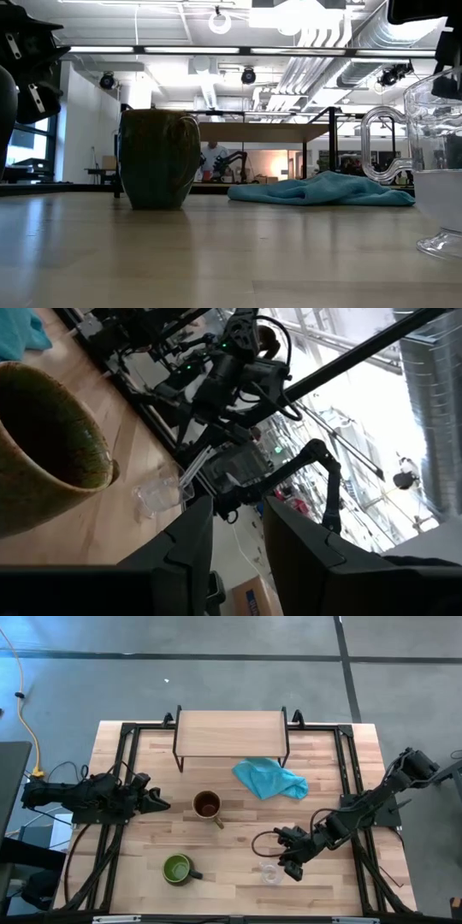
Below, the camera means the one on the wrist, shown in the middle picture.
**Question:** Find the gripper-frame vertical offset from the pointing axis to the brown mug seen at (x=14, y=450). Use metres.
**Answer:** 0.011 metres up

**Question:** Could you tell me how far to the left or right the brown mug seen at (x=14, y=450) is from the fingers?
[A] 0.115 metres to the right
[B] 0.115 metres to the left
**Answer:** [B] 0.115 metres to the left

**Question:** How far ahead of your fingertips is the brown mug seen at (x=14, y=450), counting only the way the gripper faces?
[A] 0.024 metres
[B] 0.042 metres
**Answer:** [B] 0.042 metres

